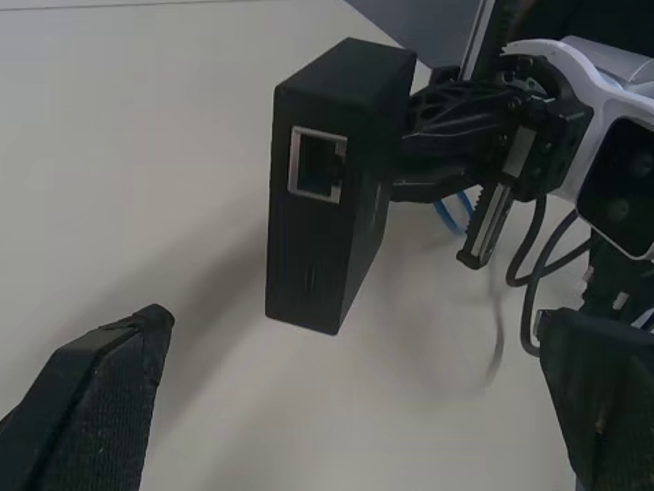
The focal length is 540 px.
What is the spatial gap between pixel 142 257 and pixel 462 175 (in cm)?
12.8

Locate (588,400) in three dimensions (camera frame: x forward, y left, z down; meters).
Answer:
(0.084, -0.041, 0.024)

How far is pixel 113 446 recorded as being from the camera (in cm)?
7.2

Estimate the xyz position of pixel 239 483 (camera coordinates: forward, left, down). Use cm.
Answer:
(17.0, 2.8, 7.7)

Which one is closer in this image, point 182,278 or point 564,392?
point 564,392

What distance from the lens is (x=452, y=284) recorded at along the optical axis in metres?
0.34

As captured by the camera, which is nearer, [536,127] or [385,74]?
[385,74]

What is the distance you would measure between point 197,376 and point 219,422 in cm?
1.9

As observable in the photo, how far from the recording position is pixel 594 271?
0.750 feet

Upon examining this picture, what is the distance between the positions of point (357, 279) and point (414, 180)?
0.188 ft

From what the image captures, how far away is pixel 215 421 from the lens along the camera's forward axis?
18.0 centimetres

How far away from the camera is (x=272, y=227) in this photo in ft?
0.40

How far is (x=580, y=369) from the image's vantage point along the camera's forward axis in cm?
8.7

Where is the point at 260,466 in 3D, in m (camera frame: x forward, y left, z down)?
(0.179, 0.023, 0.075)

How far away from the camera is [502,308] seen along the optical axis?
0.36m

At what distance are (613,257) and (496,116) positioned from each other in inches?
3.08

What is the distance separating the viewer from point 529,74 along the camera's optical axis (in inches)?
8.37

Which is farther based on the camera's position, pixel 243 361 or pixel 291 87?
pixel 243 361

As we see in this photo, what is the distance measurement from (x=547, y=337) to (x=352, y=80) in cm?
6.5

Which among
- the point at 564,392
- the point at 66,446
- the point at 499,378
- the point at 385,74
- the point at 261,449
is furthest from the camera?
the point at 499,378

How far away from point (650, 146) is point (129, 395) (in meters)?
0.18

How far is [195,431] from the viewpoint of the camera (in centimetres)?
17.4

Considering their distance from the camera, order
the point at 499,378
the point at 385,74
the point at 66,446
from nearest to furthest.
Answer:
the point at 66,446
the point at 385,74
the point at 499,378
